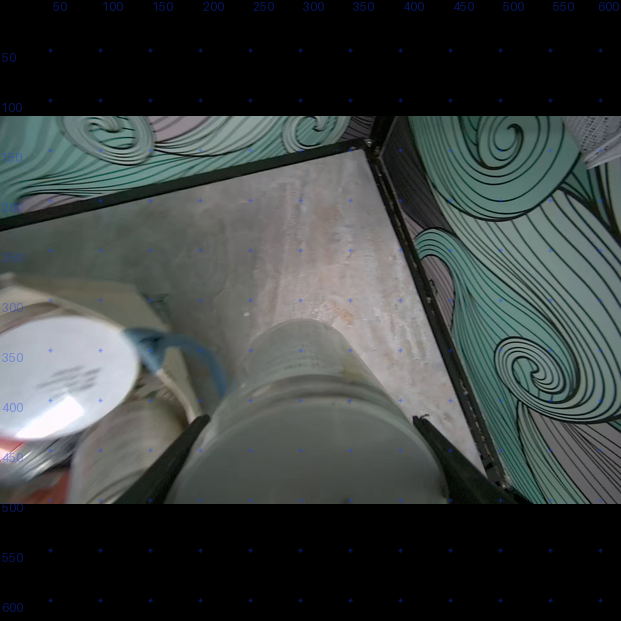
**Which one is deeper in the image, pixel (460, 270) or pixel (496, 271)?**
Pixel (460, 270)

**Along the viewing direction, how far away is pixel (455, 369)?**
41.3 centimeters

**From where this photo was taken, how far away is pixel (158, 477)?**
6.7 centimeters

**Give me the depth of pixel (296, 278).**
40.3 centimeters

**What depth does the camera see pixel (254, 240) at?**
41.1 centimeters

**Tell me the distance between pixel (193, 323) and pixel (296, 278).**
19.1 centimeters

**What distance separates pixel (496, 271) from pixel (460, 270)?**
5.9 centimeters

